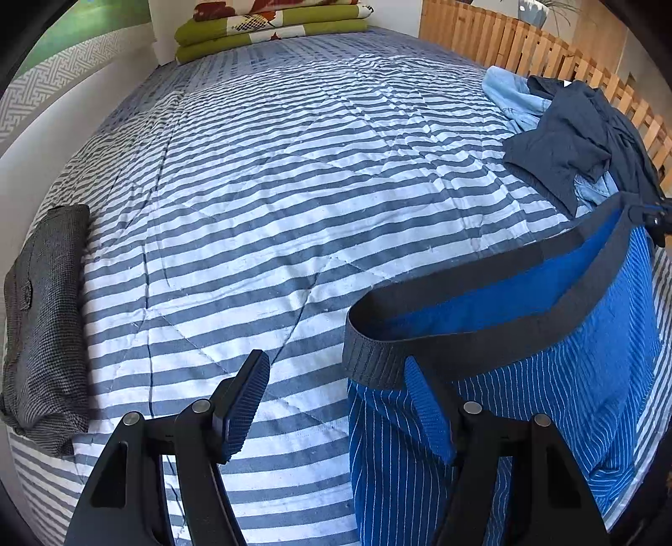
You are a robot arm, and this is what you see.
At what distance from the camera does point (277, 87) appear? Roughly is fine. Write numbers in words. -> Thirty-four centimetres.
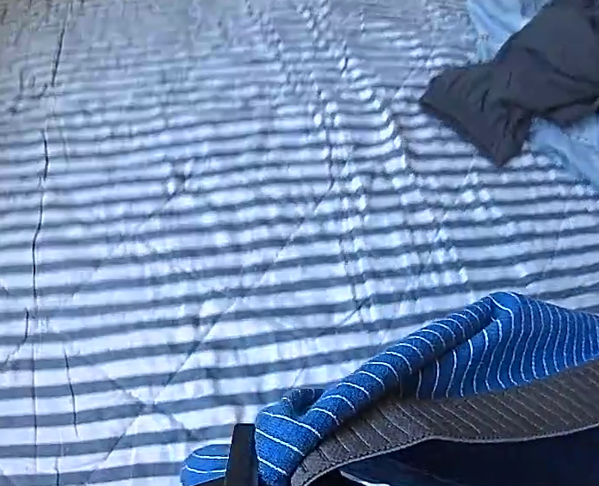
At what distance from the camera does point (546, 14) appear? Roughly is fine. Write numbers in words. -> Fifty-three centimetres.
